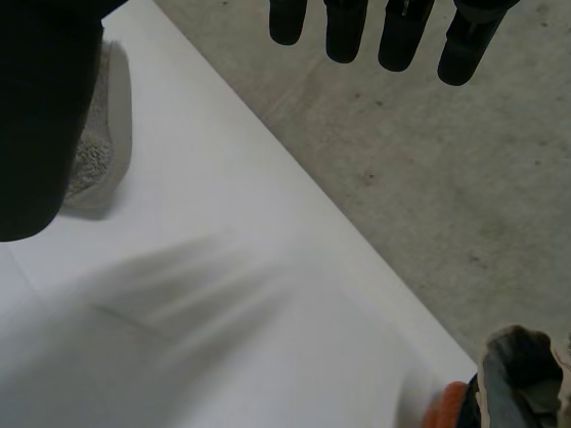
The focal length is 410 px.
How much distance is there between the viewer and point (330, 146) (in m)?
0.694

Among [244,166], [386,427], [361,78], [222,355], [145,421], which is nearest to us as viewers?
[145,421]

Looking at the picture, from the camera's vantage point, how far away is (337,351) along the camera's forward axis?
36.8 cm

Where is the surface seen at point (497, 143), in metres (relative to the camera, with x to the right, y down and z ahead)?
(0.310, -0.103, 0.595)

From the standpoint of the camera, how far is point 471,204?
62.0cm

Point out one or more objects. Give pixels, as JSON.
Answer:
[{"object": "cloth", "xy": [99, 137]}]

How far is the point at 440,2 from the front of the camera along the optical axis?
1.964 ft

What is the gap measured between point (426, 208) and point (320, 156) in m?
0.194

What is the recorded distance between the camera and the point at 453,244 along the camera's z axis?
63.7 centimetres

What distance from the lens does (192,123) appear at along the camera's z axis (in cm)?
51.5

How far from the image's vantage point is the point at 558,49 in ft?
1.812

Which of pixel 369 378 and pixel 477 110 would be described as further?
pixel 477 110

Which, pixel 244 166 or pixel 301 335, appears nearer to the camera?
pixel 301 335

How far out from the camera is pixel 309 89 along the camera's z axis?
0.695 m

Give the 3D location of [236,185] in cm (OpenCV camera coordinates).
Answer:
(-5.7, -3.3, 46.8)

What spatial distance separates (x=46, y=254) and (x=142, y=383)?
0.296 ft

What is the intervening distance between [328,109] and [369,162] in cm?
11.5

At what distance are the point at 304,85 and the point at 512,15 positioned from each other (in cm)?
31.9
